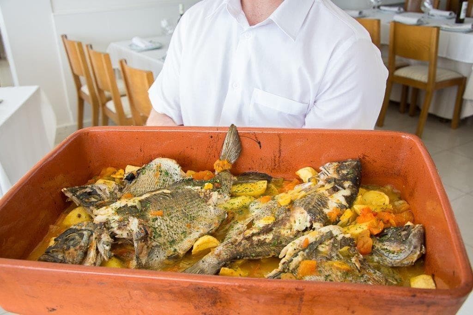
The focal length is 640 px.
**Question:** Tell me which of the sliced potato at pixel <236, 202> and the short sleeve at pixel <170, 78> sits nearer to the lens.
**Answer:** the sliced potato

